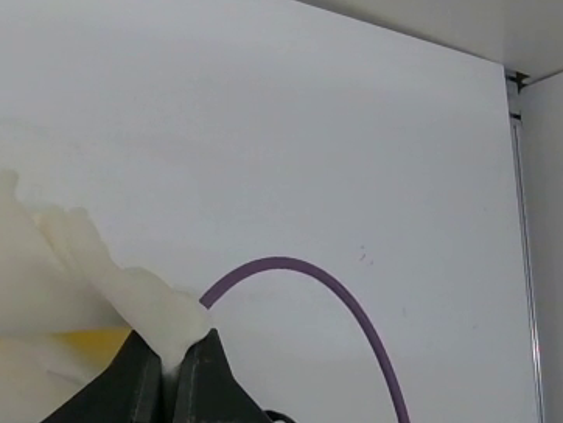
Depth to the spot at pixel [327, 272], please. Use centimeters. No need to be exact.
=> 68 centimeters
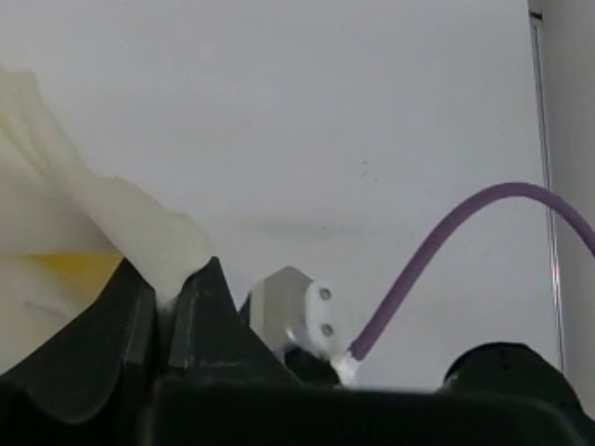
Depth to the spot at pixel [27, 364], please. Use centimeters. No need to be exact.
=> 8 centimeters
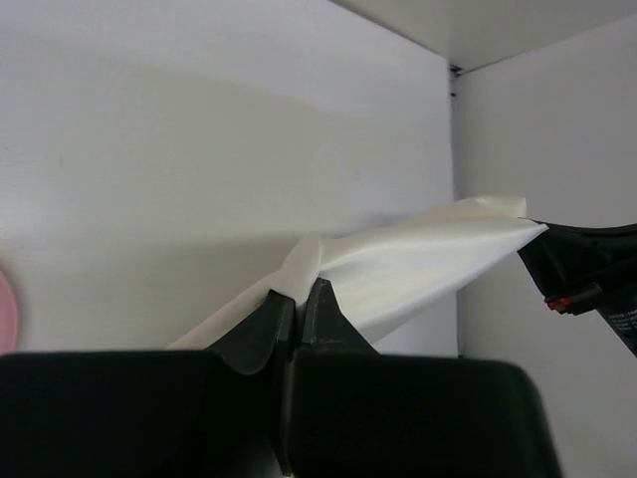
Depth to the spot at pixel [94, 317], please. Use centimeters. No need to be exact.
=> 42 centimeters
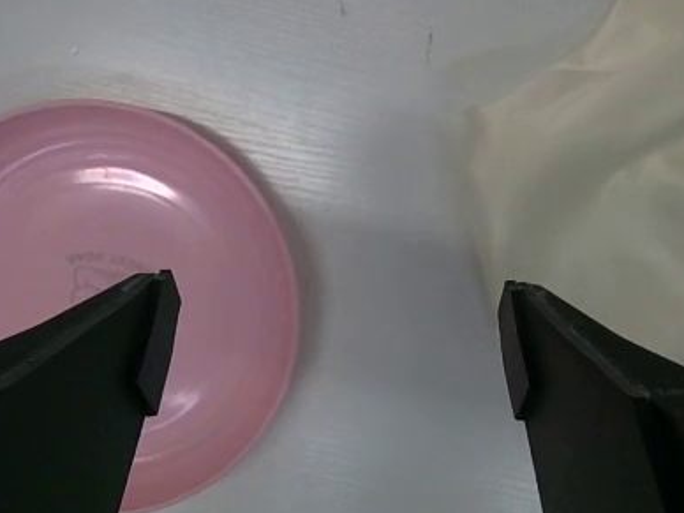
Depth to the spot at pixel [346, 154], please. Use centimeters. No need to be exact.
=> 34 centimeters
